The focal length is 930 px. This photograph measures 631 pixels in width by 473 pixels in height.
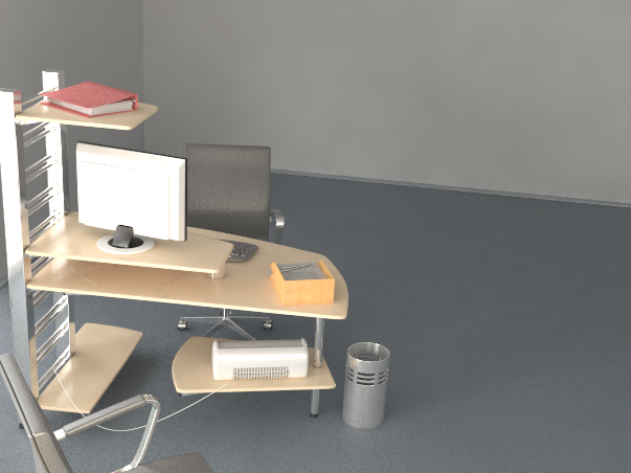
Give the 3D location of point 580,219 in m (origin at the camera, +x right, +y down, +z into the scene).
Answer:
(2.27, -0.15, 7.84)

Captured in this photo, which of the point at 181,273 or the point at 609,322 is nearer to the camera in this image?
the point at 181,273

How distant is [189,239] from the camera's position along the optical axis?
4306 mm

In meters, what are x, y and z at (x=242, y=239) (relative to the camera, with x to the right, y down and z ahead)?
(-0.37, 0.01, 4.80)

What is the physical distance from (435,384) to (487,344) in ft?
2.08

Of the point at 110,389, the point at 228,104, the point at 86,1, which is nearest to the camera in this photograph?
the point at 110,389

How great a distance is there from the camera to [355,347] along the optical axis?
15.0 ft

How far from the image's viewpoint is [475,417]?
4.65 meters

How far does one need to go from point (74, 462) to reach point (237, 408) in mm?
836

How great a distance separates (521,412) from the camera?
4.71 meters

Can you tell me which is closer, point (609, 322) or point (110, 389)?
point (110, 389)

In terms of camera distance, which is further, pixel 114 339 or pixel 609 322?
pixel 609 322

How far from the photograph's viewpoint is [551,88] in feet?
26.3

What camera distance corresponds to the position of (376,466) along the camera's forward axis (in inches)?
166

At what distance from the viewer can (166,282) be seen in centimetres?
422

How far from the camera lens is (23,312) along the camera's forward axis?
4164mm

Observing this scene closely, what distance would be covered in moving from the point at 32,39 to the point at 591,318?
13.1 ft

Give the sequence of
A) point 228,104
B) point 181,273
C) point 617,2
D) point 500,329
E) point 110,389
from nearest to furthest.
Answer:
point 181,273, point 110,389, point 500,329, point 617,2, point 228,104

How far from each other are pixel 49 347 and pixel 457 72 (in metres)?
4.76

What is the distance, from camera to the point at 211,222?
17.5 ft

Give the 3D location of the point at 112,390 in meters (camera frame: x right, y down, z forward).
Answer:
(-1.02, 0.78, 4.74)

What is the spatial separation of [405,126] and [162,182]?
458cm

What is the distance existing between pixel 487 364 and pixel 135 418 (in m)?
1.97
